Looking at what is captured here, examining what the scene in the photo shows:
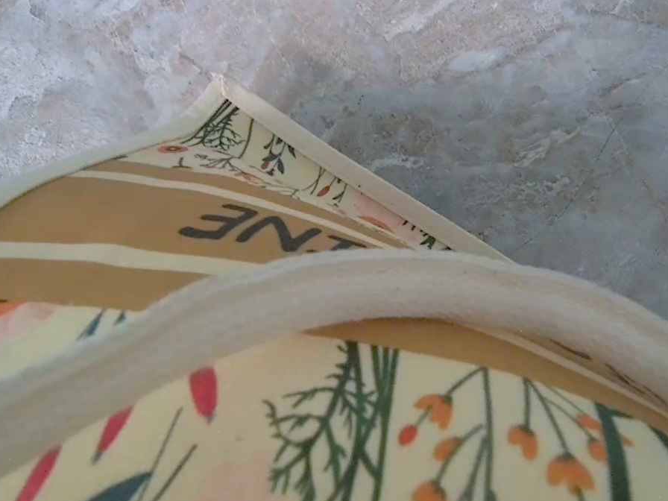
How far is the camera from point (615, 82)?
12.09 inches

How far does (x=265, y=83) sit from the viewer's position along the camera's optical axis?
0.345 meters

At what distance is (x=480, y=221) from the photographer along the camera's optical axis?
1.008 feet

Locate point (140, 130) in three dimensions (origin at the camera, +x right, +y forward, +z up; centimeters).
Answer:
(-12.7, 35.4, 7.4)

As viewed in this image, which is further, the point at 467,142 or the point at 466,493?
the point at 467,142

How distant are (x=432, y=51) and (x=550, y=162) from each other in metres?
0.101

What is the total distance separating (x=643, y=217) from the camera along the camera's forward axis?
29.1 centimetres

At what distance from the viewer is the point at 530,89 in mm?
315

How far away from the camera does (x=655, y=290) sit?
283 millimetres

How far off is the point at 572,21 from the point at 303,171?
19.2cm

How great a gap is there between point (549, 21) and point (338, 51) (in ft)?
0.445

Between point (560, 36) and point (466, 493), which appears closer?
point (466, 493)

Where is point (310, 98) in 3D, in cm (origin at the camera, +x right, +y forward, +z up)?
(-1.3, 33.8, 9.1)

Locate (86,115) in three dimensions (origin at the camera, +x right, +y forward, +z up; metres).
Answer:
(-0.166, 0.363, 0.084)

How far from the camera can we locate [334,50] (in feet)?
1.116

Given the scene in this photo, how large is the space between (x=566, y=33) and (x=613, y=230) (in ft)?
0.398

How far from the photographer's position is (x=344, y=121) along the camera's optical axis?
0.332 meters

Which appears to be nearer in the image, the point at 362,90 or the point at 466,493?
the point at 466,493

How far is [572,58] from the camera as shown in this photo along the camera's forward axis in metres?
0.314

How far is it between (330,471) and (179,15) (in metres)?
0.349

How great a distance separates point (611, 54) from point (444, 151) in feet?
0.387
